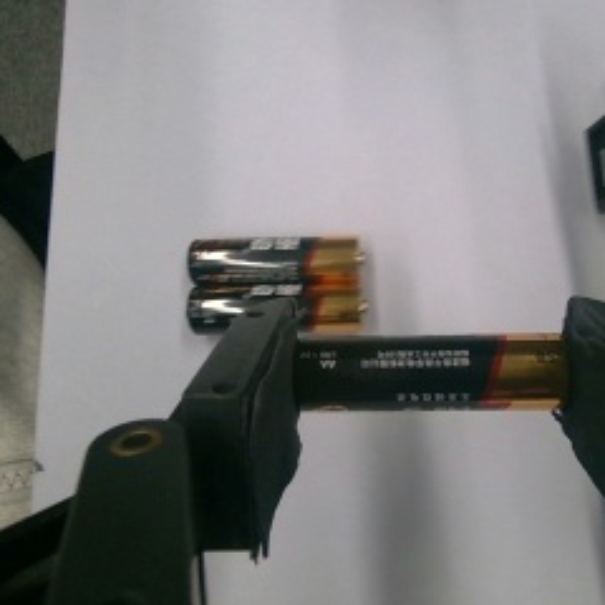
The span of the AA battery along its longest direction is 1.6 inches.
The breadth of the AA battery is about 0.4 inches.
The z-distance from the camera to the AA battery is 3.3 inches.
